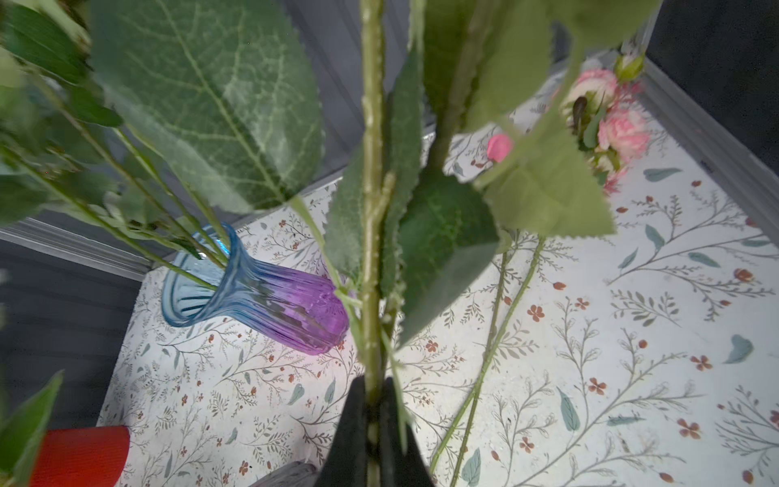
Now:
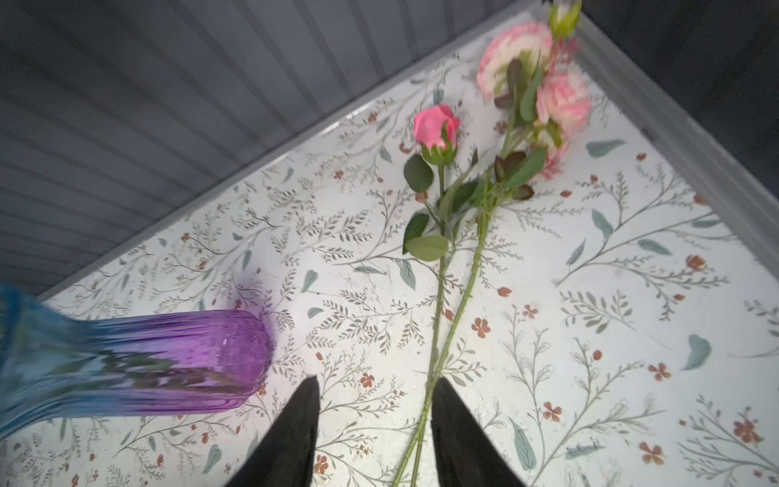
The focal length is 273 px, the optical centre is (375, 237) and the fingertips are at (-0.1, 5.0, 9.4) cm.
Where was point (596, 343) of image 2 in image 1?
[642, 334]
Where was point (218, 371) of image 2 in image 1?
[316, 321]
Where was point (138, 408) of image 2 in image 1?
[271, 327]
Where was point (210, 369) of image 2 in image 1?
[312, 317]
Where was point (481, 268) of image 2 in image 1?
[539, 266]
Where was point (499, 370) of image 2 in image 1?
[550, 348]
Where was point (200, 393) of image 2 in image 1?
[304, 333]
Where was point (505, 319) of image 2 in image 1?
[558, 308]
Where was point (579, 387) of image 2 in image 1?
[623, 368]
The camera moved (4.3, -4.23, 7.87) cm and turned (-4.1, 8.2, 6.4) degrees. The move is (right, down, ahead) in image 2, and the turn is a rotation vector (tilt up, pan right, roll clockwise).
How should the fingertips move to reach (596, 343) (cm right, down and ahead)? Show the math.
In image 1: (642, 334)
Lens distortion: small
Corrected for the turn = (642, 334) rotated by (4.1, -8.2, -6.4) degrees = (577, 279)
Shift in y = 279 - 343 = -64 px
Pixels from centre = 279 - 237 = 42 px
Depth = (focal length * move down - pixels from centre * move ahead) / shift = (273 * (-4.23) - 42 * 7.87) / (-64) = (-1154.79 - 330.54) / (-64) = -1485.33 / (-64) = 23.2 cm
Right of the camera ≈ 18.9 cm
Down from the camera ≈ 8.4 cm
From the fingertips = (right, down, depth) - fingertips = (18.9, 8.4, 23.2) - (-0.1, 5.0, 9.4) = (19.0, 3.4, 13.8) cm
Would the fingertips close on that exact spot? no
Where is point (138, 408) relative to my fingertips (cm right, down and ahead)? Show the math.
In image 1: (271, 327)
Lens distortion: small
Corrected for the turn = (271, 327) rotated by (4.1, -8.2, -6.4) degrees = (237, 324)
Shift in x = 237 - 138 = 99 px
Pixels from centre = 237 - 375 = -138 px
Depth = (focal length * move right - pixels from centre * move ahead) / shift = (273 * 4.3 - (-138) * 7.87) / 99 = (1173.9 - (-1086.06)) / 99 = 2259.96 / 99 = 22.8 cm
Right of the camera ≈ -19.8 cm
Down from the camera ≈ 13.4 cm
From the fingertips = (right, down, depth) - fingertips = (-19.8, 13.4, 22.8) - (-0.1, 5.0, 9.4) = (-19.7, 8.4, 13.4) cm
Would the fingertips close on that exact spot? no
